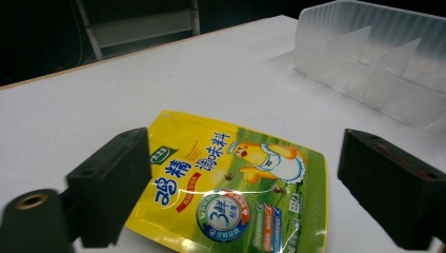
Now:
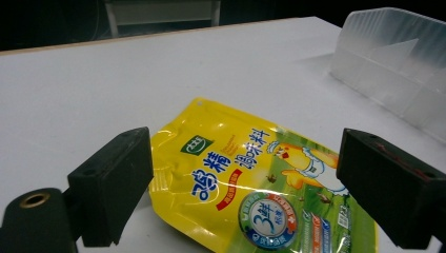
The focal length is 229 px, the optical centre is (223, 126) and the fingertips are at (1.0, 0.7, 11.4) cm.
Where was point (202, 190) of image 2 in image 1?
[164, 196]
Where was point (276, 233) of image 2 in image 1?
[230, 226]
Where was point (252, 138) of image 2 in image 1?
[214, 142]
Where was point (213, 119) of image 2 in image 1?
[178, 129]
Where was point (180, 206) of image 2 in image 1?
[144, 213]
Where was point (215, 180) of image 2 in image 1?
[175, 185]
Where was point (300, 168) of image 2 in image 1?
[257, 163]
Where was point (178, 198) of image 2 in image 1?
[142, 207]
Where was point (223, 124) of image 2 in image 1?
[187, 132]
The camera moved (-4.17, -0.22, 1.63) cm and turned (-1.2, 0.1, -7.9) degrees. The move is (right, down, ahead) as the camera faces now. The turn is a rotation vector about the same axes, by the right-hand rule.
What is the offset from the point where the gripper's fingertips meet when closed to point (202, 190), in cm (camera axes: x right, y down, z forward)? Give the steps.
Same point in image 1: (164, 196)
Lens distortion: small
Without the rotation = (164, 196) rotated by (1.2, -0.1, 7.9) degrees = (155, 182)
Parallax in x = 155 - 202 = -47 px
Pixels from centre = 155 - 223 = -68 px
Depth = (focal length * move right - pixels from centre * move ahead) / parallax = (229 * (-4.17) - (-68) * 1.63) / (-47) = (-954.93 - (-110.84)) / (-47) = -844.09 / (-47) = 18.0 cm
Right of the camera = (x - centre x) * depth / focal length = (202 - 223) * 18.0 / 229 = -1.7 cm
Down from the camera = (y - centre y) * depth / focal length = (190 - 126) * 18.0 / 229 = 5.0 cm
From the fingertips = (right, down, depth) - fingertips = (-1.7, 5.0, 18.0) - (1.0, 0.7, 11.4) = (-2.7, 4.3, 6.6) cm
Would closing now pinch that exact spot? no
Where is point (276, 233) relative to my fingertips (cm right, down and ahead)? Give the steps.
Same point in image 1: (230, 226)
Lens distortion: small
Without the rotation = (230, 226) rotated by (1.2, -0.1, 7.9) degrees = (216, 220)
Parallax in x = 216 - 276 = -60 px
Pixels from centre = 216 - 223 = -7 px
Depth = (focal length * move right - pixels from centre * move ahead) / parallax = (229 * (-4.17) - (-7) * 1.63) / (-60) = (-954.93 - (-11.41)) / (-60) = -943.52 / (-60) = 15.7 cm
Right of the camera = (x - centre x) * depth / focal length = (276 - 223) * 15.7 / 229 = 3.6 cm
Down from the camera = (y - centre y) * depth / focal length = (233 - 126) * 15.7 / 229 = 7.3 cm
From the fingertips = (right, down, depth) - fingertips = (3.6, 7.3, 15.7) - (1.0, 0.7, 11.4) = (2.6, 6.6, 4.3) cm
Would closing now pinch that exact spot? no
